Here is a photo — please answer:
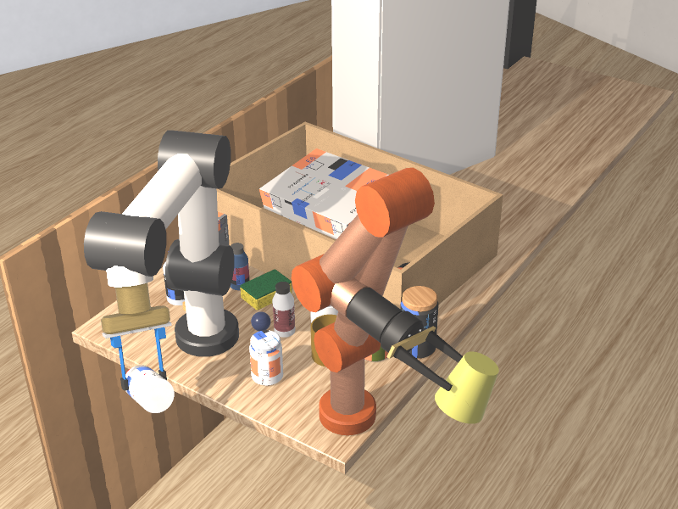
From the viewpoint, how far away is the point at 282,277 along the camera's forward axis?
227.0 cm

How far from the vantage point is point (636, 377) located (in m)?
3.337

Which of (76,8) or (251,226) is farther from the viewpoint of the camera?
(76,8)

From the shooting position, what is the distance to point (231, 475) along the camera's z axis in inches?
117.49

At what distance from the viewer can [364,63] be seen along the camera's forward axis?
243.7 cm

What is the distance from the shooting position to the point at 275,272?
228.7 centimetres

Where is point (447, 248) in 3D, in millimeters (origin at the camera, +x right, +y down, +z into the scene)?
(236, -12, 2177)

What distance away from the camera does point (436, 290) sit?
2.210 m

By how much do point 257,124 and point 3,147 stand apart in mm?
2309

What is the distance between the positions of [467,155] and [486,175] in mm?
74

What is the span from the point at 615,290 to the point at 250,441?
1523mm

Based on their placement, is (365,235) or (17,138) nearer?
(365,235)

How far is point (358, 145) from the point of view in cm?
251.9

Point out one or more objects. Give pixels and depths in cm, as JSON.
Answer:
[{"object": "bottle", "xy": [283, 310], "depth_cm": 211.1}, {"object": "box", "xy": [319, 192], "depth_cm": 229.3}]

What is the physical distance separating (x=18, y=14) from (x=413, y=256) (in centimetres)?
366.5

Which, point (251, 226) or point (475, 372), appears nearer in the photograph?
point (475, 372)

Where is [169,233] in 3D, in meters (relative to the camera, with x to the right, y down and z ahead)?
(-0.447, -0.055, 2.643)

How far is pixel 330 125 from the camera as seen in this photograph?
317.4 centimetres
